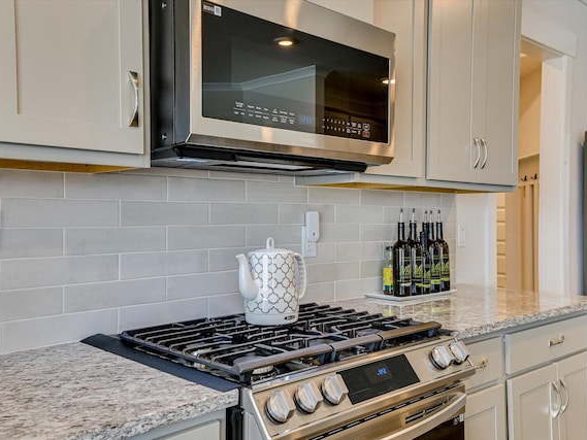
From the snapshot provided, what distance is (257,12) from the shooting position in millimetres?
1489

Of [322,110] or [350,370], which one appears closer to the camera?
[350,370]

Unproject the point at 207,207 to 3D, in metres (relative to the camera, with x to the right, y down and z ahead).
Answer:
(-0.29, -0.04, 1.85)

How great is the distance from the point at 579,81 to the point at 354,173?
2.46m

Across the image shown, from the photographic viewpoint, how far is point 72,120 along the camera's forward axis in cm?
122

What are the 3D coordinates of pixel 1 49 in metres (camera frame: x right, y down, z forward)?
(-0.60, -0.35, 1.12)

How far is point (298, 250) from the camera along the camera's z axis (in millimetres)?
2155

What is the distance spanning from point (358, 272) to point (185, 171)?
96 cm

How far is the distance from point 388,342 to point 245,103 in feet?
2.53

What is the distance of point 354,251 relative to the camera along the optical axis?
2386 mm

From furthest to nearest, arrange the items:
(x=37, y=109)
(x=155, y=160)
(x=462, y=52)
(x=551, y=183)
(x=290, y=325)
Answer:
1. (x=551, y=183)
2. (x=462, y=52)
3. (x=290, y=325)
4. (x=155, y=160)
5. (x=37, y=109)

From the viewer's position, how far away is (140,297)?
1685 mm

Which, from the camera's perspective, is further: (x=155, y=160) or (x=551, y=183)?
(x=551, y=183)

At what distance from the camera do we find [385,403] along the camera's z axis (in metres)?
1.35

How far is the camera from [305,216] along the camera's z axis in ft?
7.14

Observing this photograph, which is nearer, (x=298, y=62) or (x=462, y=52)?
(x=298, y=62)

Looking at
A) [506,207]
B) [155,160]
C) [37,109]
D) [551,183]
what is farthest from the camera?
[506,207]

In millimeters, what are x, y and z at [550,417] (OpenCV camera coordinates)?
(986, 761, 2141)

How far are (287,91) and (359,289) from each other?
1.11 m

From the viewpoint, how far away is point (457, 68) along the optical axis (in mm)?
2260

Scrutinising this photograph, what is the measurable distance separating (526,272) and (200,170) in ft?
10.8

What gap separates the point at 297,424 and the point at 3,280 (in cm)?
85

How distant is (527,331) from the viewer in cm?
203
